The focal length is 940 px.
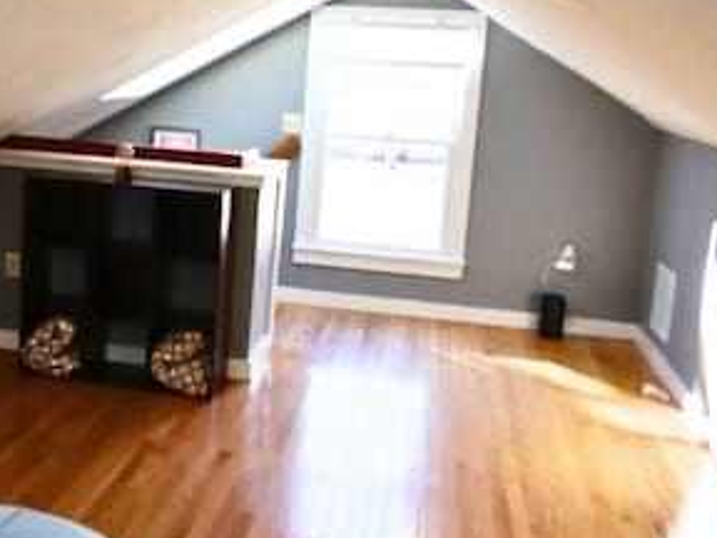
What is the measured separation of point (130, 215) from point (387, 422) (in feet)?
5.04

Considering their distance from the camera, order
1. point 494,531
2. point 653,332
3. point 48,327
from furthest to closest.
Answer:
point 653,332 > point 48,327 > point 494,531

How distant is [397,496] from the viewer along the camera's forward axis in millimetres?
3464

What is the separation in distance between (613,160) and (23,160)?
3.42 metres

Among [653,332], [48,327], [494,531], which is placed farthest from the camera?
[653,332]

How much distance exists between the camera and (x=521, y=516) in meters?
3.44

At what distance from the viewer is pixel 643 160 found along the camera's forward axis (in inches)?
229

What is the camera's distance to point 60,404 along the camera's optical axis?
3924mm

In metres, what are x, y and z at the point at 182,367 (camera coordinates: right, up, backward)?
(-0.79, -0.44, -4.17)

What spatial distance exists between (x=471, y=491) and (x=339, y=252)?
2.63m

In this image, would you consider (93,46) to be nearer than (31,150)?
Yes

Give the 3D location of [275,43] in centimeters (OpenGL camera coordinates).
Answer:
(-52, 141, -579)

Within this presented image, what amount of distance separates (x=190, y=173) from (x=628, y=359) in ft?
9.07

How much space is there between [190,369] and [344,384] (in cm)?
80

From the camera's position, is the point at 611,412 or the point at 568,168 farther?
the point at 568,168

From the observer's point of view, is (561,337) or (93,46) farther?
(561,337)

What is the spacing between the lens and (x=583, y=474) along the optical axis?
3896mm

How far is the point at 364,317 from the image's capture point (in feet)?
19.3

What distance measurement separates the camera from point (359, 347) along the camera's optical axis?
523 cm

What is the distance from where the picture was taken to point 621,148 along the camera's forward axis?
19.1 feet

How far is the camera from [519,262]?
5.95m

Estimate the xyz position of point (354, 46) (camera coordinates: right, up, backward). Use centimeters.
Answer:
(-3, 137, -579)

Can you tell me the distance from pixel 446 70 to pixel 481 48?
244mm
